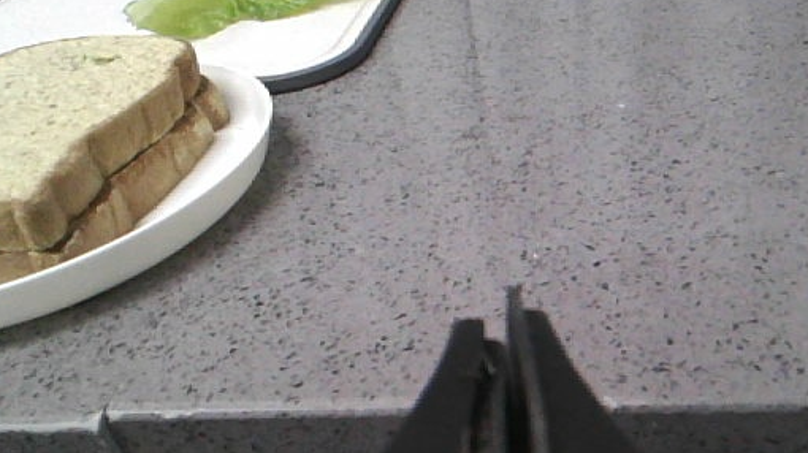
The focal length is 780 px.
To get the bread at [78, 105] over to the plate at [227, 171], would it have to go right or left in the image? Right.
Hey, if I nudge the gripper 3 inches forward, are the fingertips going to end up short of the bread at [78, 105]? Yep.
